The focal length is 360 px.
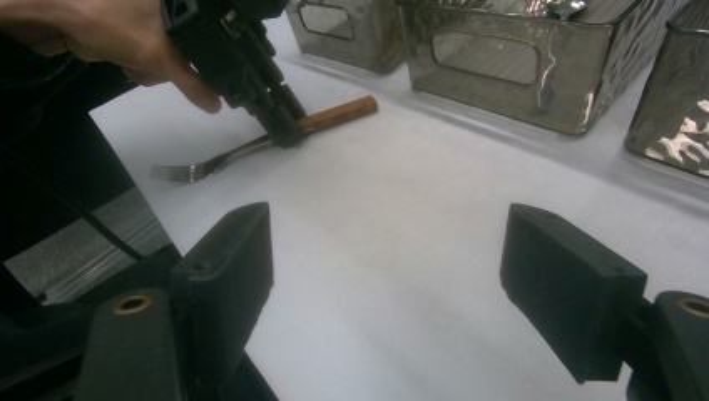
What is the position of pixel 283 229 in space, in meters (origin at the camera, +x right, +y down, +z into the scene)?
(-0.048, 0.020, 0.250)

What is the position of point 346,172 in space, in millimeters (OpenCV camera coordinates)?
(-5, -21, 274)

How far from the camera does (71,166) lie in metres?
1.185

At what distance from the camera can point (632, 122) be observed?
0.686 feet

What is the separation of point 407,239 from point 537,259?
0.445 ft

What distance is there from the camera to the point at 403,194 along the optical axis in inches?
9.66

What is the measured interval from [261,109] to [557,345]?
25.5cm

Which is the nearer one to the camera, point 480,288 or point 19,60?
point 480,288

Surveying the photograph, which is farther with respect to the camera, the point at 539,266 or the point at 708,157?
the point at 708,157

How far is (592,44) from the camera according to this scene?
19.6 centimetres

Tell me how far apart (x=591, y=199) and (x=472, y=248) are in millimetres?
75

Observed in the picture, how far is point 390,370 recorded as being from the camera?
172 millimetres

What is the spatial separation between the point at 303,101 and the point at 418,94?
11.5 cm

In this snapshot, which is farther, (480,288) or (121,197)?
(121,197)

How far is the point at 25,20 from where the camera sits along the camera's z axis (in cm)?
23.4

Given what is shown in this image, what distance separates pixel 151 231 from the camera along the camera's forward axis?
1.236 m

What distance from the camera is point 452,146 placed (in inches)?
10.47
